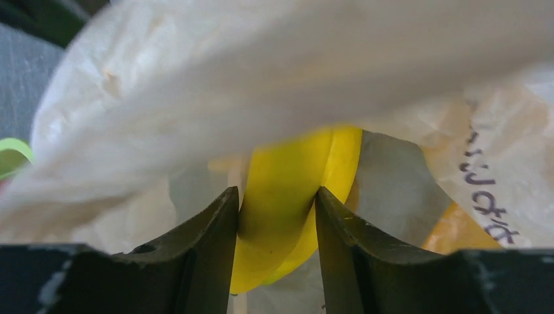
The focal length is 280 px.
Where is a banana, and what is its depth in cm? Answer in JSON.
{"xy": [294, 170], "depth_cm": 13.0}
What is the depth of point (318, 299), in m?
0.192
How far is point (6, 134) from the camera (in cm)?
38.2
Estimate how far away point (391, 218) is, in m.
0.169
